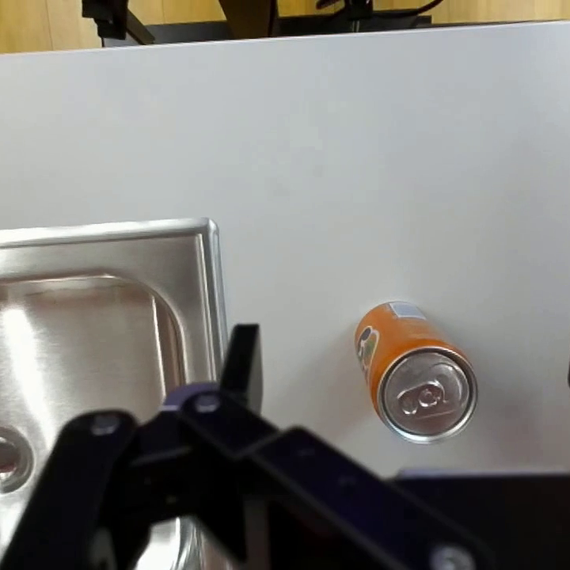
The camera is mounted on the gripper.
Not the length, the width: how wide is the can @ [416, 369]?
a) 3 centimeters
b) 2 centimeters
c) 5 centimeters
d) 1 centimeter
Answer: c)
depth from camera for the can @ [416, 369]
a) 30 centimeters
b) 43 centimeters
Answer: a)
